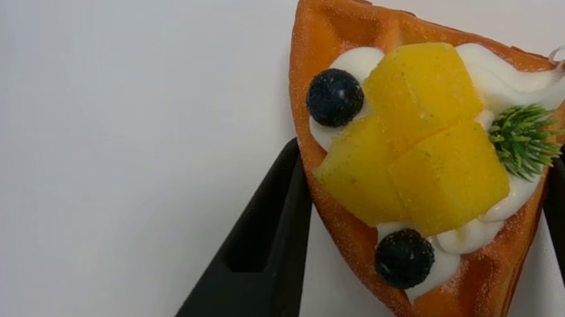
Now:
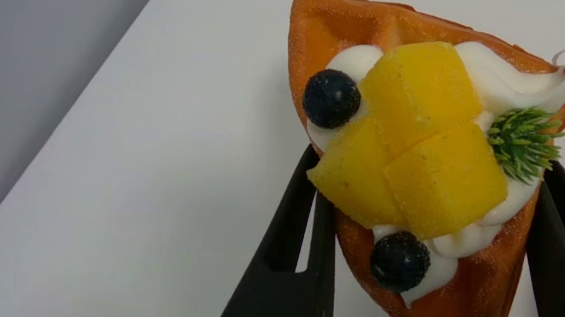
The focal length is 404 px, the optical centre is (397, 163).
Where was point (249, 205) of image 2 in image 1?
out of view
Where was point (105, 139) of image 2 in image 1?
out of view
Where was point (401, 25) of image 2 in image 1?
moved
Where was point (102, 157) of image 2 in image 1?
out of view
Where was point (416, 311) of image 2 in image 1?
on the gripper
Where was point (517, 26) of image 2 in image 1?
out of view
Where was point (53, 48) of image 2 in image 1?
out of view
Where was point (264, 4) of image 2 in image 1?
out of view
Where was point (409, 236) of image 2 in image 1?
on the gripper
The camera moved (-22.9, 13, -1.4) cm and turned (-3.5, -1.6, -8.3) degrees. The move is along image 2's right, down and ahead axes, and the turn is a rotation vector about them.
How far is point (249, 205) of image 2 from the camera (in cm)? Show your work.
Same point in image 1: out of view, so can't triangulate
Estimated depth ≈ 18.8 cm
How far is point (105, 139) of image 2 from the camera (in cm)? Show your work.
Same point in image 1: out of view, so can't triangulate
Estimated depth ≈ 20.4 cm
